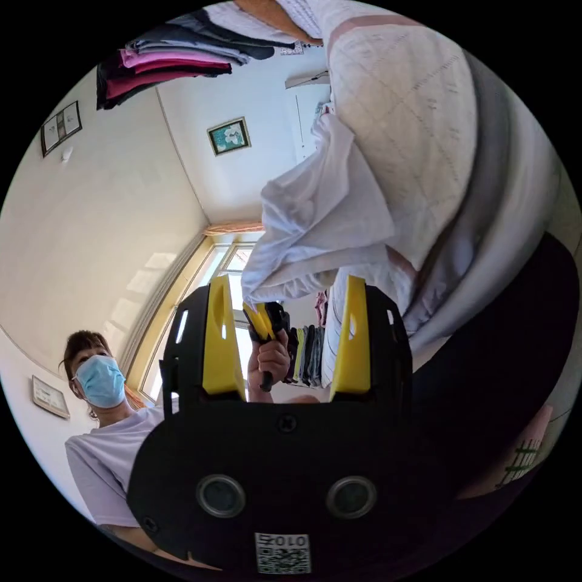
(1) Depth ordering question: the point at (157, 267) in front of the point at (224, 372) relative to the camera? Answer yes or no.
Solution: No
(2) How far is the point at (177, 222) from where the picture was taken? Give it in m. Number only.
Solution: 2.21
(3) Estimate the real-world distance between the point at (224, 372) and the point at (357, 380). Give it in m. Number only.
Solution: 0.06
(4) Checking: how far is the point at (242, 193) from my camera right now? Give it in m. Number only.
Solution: 2.30
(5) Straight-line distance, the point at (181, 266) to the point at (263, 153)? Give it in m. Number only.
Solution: 2.09
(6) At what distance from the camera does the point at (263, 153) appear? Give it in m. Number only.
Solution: 1.76
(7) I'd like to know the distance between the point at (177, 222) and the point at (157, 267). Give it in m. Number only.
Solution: 0.78
